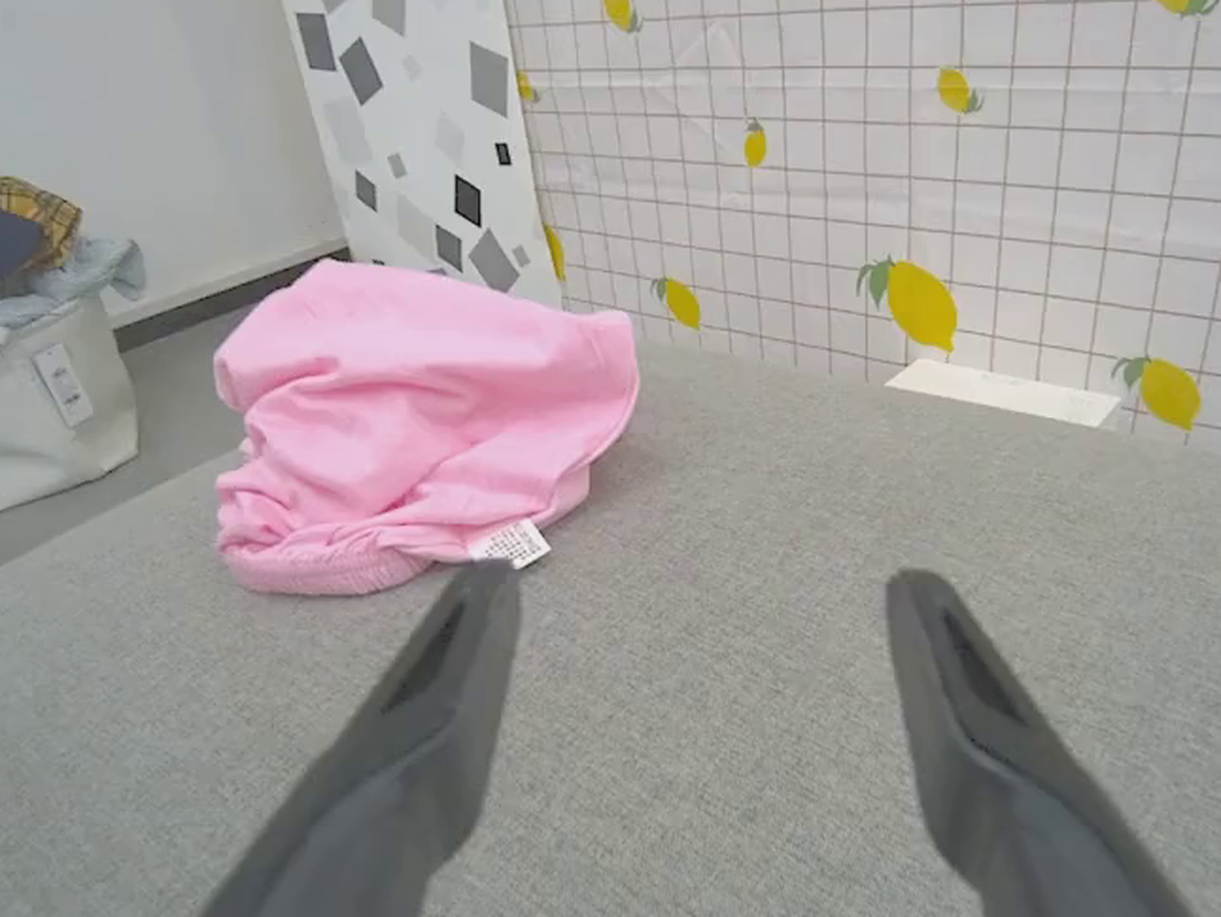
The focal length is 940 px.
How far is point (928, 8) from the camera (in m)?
0.836
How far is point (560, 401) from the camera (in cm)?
36.5
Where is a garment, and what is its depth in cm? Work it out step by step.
Pixel: (428, 392)
Endpoints: (246, 427), (624, 427)
Span in the image = 624 - 246 = 378 px
Actual span ≈ 14.8 cm
Depth = focal length * actual span / span in the image = 940 * 14.8 / 378 = 36.8 cm
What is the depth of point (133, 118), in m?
1.678
